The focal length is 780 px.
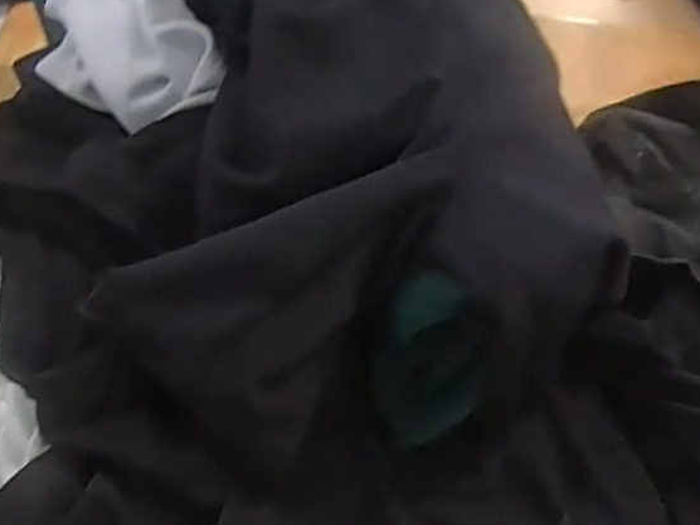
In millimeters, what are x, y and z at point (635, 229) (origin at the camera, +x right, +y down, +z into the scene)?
(184, -20, 531)

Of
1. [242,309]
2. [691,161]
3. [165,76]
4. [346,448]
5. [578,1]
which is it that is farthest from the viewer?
[578,1]

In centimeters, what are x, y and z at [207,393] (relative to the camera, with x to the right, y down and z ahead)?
(-6.7, 6.1, 35.6)

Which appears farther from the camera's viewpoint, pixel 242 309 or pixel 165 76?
pixel 165 76

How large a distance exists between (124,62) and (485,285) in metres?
0.266

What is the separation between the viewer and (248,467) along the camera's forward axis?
374mm

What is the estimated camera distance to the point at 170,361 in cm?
36.3

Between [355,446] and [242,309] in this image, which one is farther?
[355,446]

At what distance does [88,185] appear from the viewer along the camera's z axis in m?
0.429

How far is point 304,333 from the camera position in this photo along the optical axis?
1.199ft

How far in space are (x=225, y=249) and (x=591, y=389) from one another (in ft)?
0.691

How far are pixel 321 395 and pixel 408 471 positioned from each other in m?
0.064

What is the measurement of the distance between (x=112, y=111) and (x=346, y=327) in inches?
8.14

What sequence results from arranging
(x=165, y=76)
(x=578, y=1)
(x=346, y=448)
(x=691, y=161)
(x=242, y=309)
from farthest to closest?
(x=578, y=1) → (x=691, y=161) → (x=165, y=76) → (x=346, y=448) → (x=242, y=309)

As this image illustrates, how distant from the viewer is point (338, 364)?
38.4 centimetres

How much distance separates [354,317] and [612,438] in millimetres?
157

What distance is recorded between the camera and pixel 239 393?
35.0 cm

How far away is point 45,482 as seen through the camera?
0.391m

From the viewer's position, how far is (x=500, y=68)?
43.3cm

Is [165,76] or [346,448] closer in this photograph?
[346,448]

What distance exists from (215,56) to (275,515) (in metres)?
0.257

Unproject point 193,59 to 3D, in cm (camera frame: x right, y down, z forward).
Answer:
(-9.3, -11.8, 45.7)

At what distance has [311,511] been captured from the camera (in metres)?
0.394
